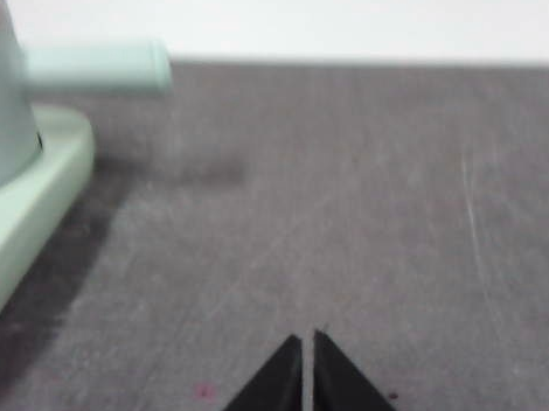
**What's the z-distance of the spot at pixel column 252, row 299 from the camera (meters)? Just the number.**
0.304

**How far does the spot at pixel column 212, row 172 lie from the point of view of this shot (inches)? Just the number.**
17.1

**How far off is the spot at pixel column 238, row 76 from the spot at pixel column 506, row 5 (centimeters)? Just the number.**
35.3

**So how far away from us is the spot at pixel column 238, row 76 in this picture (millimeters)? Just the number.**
637

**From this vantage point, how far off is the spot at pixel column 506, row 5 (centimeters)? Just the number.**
66.7

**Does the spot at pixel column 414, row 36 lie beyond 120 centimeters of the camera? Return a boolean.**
False

